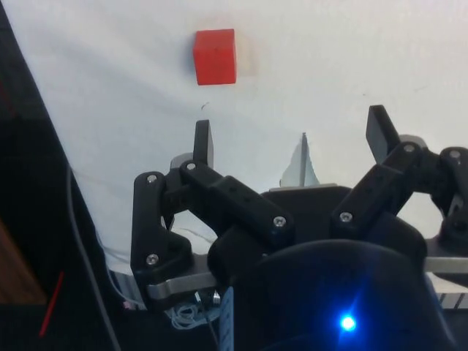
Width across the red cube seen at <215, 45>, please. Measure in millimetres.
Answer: Approx. 49 mm
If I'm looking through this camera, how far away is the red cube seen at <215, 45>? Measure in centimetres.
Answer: Approx. 53.4 cm
